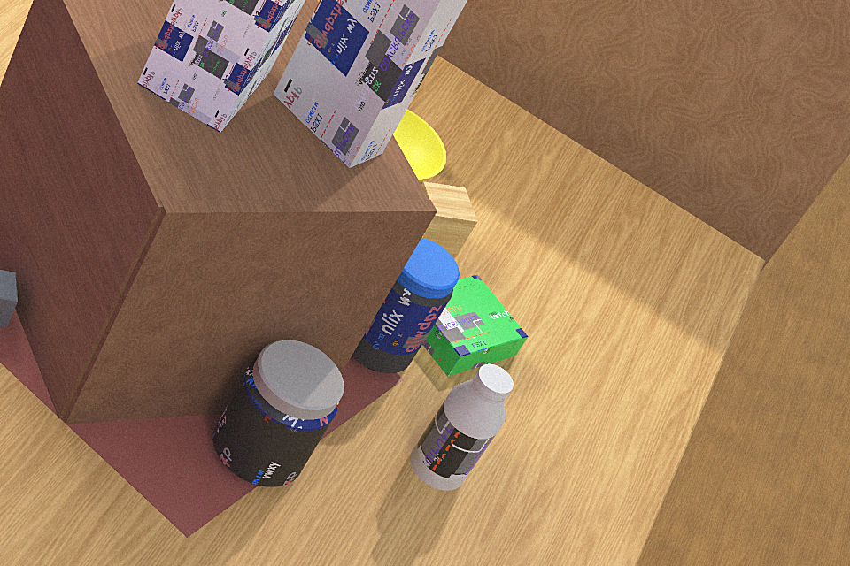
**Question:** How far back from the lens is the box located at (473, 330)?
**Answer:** around 1.78 metres

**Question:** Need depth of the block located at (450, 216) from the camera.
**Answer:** around 1.85 metres

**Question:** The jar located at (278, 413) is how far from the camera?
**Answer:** around 1.53 metres

